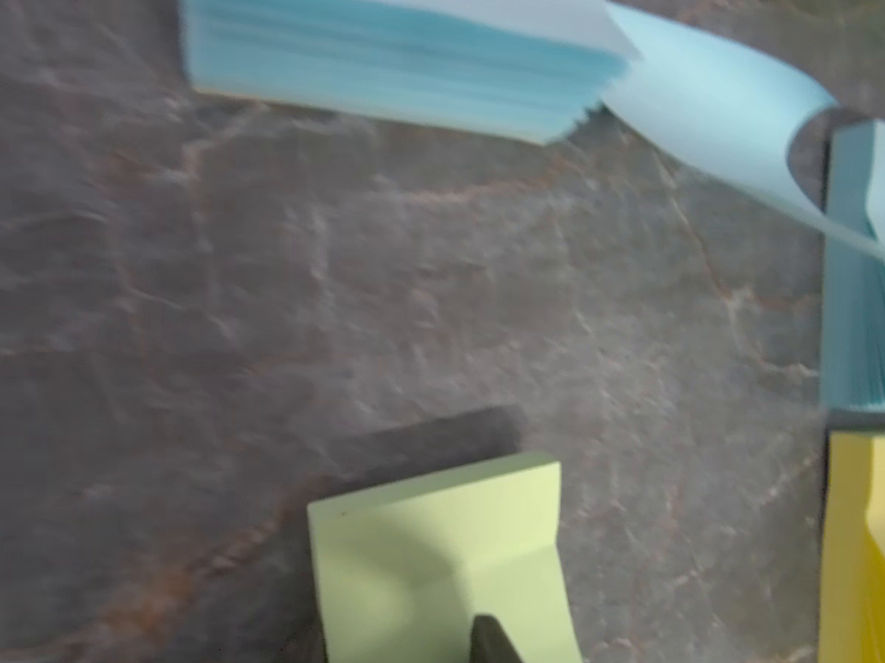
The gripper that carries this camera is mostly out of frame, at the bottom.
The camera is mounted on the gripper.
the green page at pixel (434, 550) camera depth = 4 inches
